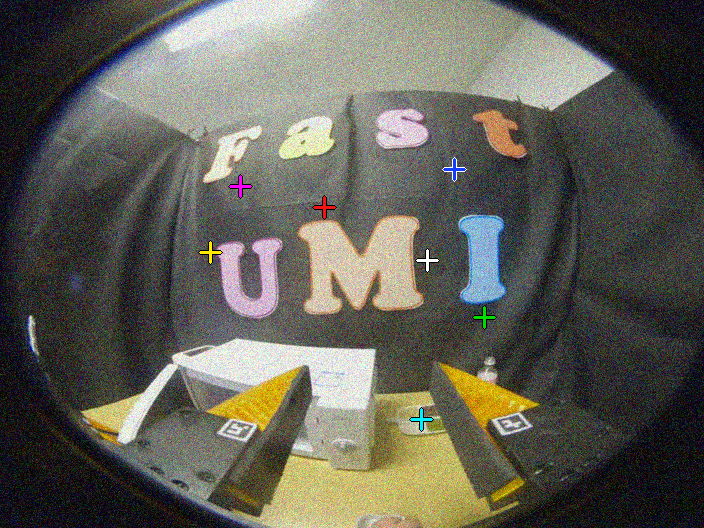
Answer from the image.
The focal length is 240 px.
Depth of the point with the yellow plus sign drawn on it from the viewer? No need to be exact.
83 cm

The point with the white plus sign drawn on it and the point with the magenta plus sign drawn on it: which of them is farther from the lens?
the point with the magenta plus sign drawn on it

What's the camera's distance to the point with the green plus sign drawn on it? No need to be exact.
67 cm

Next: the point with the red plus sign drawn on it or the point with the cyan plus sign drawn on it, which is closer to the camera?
the point with the cyan plus sign drawn on it

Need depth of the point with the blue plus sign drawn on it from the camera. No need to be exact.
70 cm

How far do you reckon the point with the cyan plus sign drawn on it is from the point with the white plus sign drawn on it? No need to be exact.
55 cm

